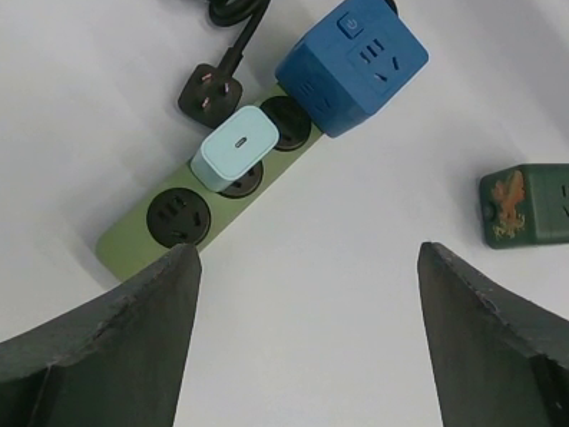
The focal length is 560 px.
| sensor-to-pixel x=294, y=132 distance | 362 mm. |
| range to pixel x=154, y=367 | 112 mm. |
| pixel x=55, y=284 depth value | 339 mm. |
